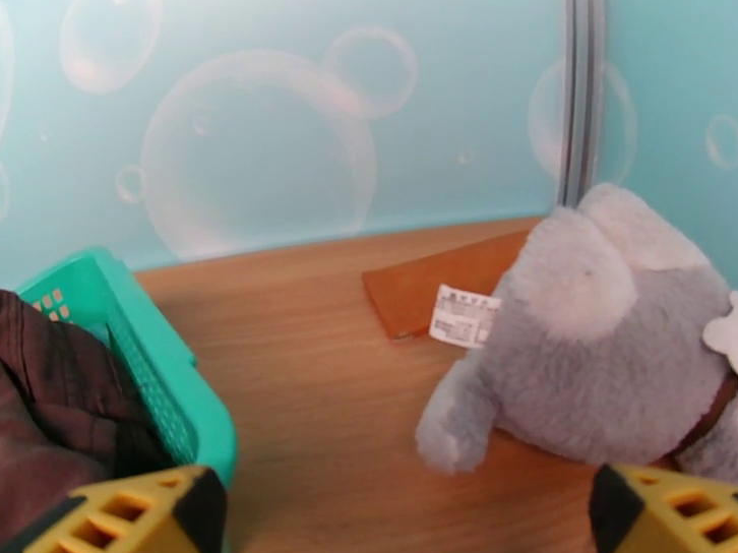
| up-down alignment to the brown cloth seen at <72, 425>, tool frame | 3.8 cm down |
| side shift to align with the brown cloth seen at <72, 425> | 16.0 cm to the left |
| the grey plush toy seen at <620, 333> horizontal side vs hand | right |
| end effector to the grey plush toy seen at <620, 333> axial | 8.0 cm |
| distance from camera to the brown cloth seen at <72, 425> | 14.1 cm |
